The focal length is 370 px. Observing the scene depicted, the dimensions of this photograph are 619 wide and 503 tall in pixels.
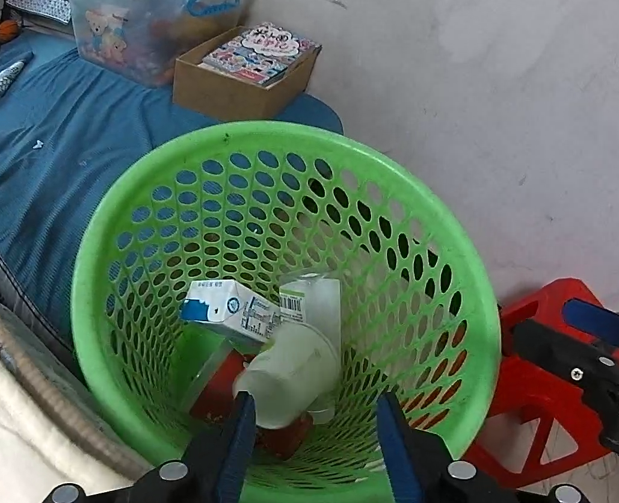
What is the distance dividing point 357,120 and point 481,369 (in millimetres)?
752

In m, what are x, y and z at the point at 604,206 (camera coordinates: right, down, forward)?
(0.636, -0.128, 0.617)

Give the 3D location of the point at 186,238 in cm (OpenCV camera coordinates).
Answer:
(-10.3, -1.3, 30.2)

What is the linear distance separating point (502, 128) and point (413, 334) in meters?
0.583

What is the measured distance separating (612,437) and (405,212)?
23.4cm

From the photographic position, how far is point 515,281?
0.857 metres

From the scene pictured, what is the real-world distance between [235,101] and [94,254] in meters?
0.559

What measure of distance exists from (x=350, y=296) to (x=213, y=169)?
185 millimetres

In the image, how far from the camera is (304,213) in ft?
1.125

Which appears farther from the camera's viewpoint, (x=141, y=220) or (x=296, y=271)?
(x=296, y=271)

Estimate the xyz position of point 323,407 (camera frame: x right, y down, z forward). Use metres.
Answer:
(0.015, 0.157, 0.352)

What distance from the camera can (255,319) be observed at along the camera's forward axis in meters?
0.336

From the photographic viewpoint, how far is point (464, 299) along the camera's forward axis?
0.828 feet

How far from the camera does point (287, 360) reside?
11.26 inches

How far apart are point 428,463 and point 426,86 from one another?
781 millimetres

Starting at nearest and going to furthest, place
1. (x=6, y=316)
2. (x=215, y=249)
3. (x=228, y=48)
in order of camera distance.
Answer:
(x=6, y=316) → (x=215, y=249) → (x=228, y=48)

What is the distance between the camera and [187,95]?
67.0 centimetres

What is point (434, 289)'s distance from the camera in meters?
0.295

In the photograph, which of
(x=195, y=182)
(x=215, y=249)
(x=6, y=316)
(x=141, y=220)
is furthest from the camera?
(x=215, y=249)

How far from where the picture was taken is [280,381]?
266mm

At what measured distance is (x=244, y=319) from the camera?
0.326 m

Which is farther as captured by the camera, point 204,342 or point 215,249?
point 204,342

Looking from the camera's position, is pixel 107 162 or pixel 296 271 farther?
pixel 107 162
